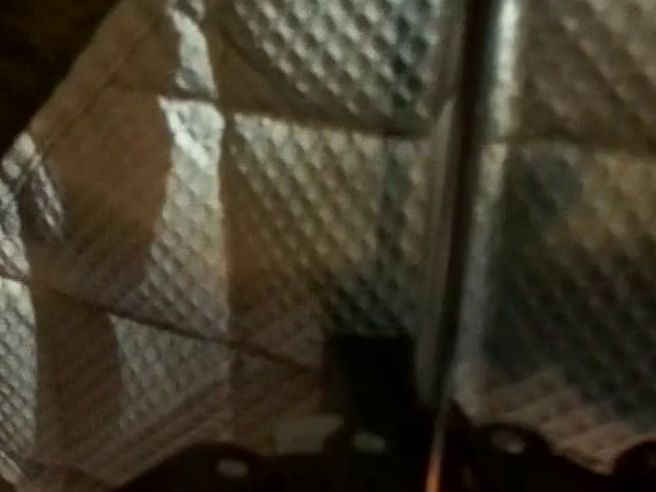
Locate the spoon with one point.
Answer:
[471,122]

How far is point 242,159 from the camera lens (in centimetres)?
17.2

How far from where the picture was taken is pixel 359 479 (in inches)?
4.70

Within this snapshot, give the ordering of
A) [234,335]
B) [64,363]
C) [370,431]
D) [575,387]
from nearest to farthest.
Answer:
[370,431], [575,387], [234,335], [64,363]

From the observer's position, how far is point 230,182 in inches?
6.87

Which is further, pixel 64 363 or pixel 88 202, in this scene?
pixel 64 363

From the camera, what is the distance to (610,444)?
165 millimetres

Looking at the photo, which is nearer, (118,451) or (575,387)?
(575,387)

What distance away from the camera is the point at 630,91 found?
145 millimetres

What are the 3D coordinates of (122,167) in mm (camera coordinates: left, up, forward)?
(39, 15, 184)

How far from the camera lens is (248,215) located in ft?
0.575

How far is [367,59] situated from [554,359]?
0.186 feet

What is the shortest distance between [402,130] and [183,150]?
0.042m

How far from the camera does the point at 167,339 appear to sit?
195mm

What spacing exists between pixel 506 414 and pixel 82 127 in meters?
0.094

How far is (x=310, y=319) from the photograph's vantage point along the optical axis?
0.178 m

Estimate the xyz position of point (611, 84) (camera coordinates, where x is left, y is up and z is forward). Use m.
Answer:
(-0.039, 0.022, 0.146)

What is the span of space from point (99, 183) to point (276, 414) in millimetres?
57
